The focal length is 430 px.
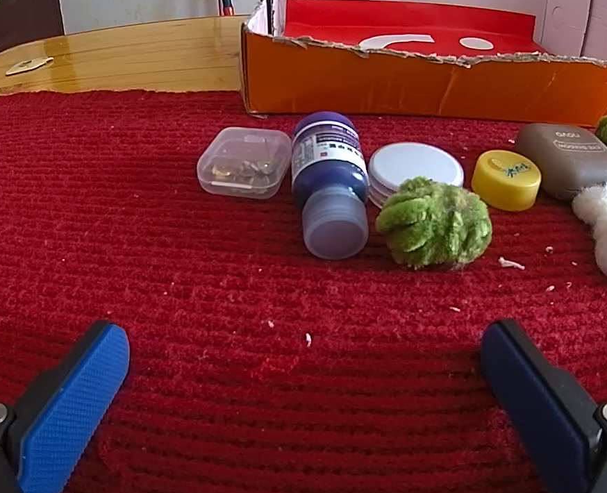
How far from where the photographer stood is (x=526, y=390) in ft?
0.27

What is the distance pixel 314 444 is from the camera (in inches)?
3.70

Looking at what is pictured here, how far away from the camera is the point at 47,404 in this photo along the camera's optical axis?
0.07 meters

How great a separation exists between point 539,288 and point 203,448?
113mm

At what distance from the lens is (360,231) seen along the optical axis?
0.430 feet

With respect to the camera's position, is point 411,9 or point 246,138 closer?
point 246,138

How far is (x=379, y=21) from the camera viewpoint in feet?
1.16

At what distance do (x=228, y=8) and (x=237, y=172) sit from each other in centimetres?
119.6

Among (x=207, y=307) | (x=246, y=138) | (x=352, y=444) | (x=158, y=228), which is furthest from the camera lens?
(x=246, y=138)

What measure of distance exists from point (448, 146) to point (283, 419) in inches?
5.95

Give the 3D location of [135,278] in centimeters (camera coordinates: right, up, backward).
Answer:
(-5.5, -1.1, -13.4)

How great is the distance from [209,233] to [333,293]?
5.1 cm

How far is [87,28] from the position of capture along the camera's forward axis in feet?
4.24

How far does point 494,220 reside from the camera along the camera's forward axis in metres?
0.15

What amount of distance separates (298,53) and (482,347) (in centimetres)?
15.3

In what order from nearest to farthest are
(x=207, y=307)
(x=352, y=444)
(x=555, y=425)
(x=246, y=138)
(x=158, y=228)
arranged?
(x=555, y=425) < (x=352, y=444) < (x=207, y=307) < (x=158, y=228) < (x=246, y=138)

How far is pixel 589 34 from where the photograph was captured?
0.27 meters

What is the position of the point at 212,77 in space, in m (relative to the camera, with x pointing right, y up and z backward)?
(-0.065, 0.118, -0.279)

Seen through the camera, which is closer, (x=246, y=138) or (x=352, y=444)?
(x=352, y=444)

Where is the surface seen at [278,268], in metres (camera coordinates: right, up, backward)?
(-0.008, -0.007, -0.137)

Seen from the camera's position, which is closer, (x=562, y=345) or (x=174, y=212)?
(x=562, y=345)

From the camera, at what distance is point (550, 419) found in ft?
0.23

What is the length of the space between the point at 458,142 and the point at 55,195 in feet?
0.63
